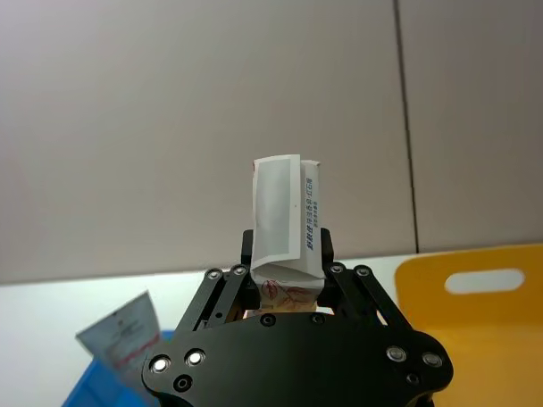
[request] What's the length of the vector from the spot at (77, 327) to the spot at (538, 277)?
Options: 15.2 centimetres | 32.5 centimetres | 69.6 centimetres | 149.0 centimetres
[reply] 69.6 centimetres
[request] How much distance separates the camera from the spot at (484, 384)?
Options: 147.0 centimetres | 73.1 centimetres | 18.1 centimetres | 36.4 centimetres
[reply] 36.4 centimetres
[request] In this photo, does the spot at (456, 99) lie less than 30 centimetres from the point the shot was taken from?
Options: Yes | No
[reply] No
